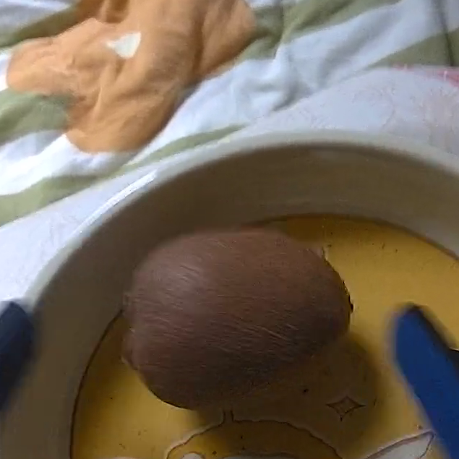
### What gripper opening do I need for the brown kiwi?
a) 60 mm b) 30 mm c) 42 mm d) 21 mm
a)

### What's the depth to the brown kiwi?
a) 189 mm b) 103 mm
b)

